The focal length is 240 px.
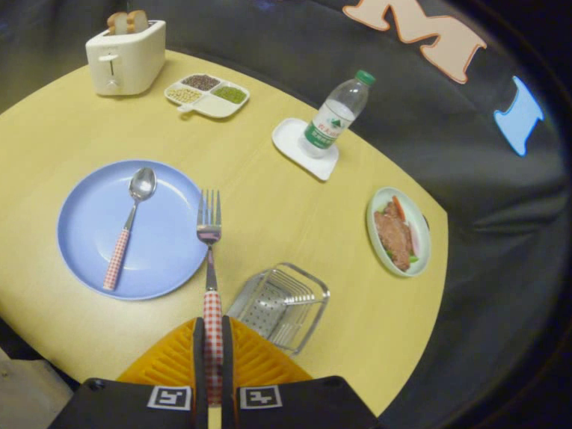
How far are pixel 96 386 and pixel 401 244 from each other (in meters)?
0.470

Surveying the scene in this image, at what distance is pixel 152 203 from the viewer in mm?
309

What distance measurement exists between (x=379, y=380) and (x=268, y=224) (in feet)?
1.323

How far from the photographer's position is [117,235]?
27.1 centimetres

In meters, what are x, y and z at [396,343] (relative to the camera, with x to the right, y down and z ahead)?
(0.237, 0.270, 0.376)

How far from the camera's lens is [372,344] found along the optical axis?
0.358 m

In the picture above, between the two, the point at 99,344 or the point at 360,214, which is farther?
the point at 360,214

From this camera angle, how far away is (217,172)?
1.257 ft

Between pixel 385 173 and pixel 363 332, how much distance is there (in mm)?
403

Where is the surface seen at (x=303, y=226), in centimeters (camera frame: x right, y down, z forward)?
(2.9, 2.2, 39.9)

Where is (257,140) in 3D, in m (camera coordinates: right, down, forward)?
(-0.048, -0.161, 0.448)

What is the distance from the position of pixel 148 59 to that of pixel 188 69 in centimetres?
17.6

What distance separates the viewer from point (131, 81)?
345 millimetres

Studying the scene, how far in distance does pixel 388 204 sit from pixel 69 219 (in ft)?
1.832

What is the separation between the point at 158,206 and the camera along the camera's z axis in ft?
1.018

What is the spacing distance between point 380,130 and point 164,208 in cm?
58.8

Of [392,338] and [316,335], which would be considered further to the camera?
[392,338]

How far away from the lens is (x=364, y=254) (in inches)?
16.69

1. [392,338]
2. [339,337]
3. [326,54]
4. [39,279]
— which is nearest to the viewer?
[39,279]

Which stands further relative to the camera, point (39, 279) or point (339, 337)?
point (339, 337)

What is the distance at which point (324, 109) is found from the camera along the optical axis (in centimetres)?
39.2

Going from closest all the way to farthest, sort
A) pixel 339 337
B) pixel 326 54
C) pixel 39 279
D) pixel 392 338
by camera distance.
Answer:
pixel 39 279 → pixel 339 337 → pixel 392 338 → pixel 326 54

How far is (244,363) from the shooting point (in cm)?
8.9
